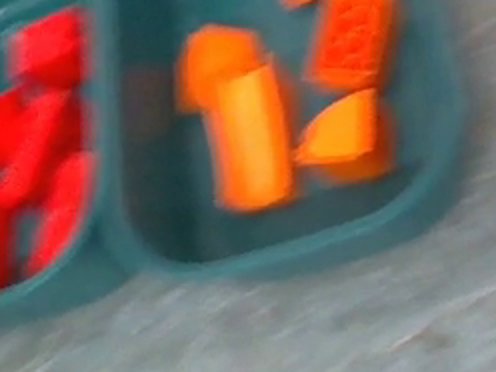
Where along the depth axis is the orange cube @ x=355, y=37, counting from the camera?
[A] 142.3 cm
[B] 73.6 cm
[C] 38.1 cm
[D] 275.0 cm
[C]

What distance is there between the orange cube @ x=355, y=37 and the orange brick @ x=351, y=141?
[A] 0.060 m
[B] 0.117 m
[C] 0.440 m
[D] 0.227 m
[A]

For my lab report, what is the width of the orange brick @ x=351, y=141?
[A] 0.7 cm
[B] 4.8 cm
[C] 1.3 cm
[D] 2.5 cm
[B]

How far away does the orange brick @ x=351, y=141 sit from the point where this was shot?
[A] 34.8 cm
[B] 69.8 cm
[A]

